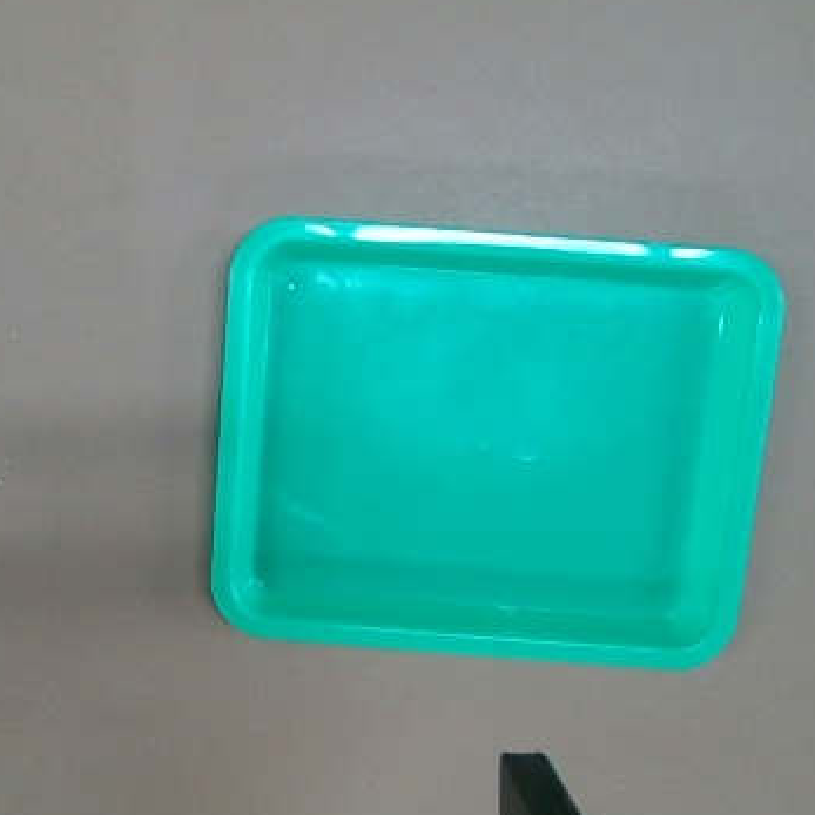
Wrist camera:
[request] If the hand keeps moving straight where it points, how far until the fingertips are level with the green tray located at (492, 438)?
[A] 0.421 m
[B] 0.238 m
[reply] A
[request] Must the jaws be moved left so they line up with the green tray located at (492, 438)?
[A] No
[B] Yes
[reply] A
